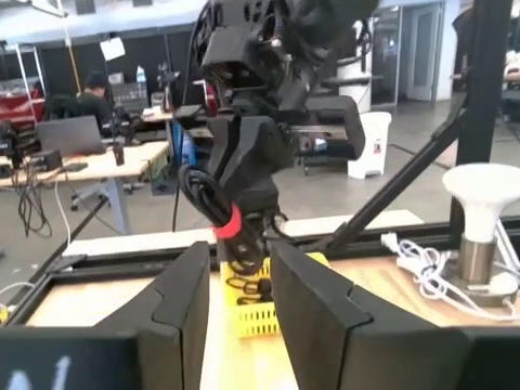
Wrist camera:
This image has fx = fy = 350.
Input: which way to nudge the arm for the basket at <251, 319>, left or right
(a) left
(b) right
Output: (b)
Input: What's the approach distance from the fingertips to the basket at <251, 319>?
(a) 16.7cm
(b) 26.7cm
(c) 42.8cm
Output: (b)
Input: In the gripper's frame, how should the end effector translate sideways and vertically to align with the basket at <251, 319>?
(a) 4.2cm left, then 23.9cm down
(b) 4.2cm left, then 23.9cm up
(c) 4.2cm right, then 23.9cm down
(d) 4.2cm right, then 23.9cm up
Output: (c)
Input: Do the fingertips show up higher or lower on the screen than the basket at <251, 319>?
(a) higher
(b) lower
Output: (a)
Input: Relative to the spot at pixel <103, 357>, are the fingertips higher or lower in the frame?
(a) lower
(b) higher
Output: (b)
